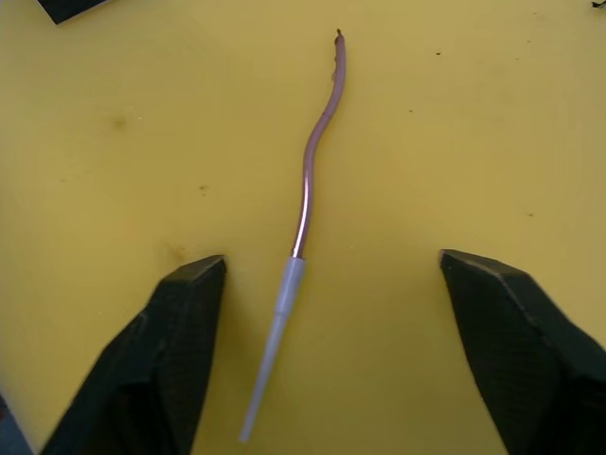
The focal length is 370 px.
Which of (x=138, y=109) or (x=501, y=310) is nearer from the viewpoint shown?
(x=501, y=310)

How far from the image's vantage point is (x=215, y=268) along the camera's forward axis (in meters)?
0.094

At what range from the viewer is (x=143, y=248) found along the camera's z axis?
10.3cm

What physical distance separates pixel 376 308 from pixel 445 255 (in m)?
0.023

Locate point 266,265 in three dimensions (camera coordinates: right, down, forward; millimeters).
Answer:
(-10, 11, 102)

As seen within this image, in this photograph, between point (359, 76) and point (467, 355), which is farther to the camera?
point (359, 76)

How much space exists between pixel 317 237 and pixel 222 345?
38 mm

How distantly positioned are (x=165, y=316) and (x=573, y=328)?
0.239ft

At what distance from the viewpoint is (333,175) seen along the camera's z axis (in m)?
0.109

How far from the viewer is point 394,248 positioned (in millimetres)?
104

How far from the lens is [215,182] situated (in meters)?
0.107

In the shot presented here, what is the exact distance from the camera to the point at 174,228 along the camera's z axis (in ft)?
0.342

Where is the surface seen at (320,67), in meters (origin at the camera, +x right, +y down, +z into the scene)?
(0.006, -0.052, 0.122)

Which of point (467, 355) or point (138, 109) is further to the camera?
point (138, 109)

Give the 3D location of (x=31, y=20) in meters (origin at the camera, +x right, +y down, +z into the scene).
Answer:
(-0.091, -0.070, 0.123)

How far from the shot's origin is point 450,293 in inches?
3.86

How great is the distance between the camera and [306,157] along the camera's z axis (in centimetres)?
11.0

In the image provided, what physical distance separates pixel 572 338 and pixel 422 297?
0.041 meters

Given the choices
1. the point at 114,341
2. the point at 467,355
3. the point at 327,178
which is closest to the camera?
the point at 114,341

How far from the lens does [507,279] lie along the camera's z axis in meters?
0.075

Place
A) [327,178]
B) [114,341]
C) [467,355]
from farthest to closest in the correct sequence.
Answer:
[327,178] > [467,355] > [114,341]

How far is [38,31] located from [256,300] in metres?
0.116
